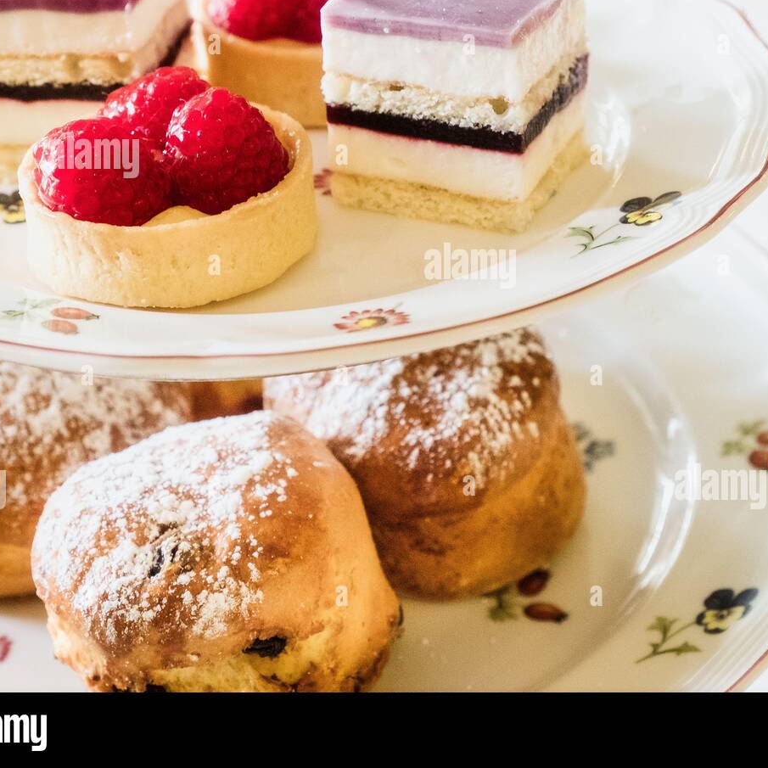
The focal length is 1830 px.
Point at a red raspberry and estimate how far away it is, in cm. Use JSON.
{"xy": [101, 172], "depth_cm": 28.3}
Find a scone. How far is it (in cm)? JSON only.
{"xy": [215, 564], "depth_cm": 27.2}
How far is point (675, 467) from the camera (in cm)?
33.6
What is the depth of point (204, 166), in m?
0.288
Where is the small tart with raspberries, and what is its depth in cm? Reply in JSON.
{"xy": [168, 196], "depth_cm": 29.1}
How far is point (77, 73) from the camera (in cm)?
32.5
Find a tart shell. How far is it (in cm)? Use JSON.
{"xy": [179, 245], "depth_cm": 28.2}
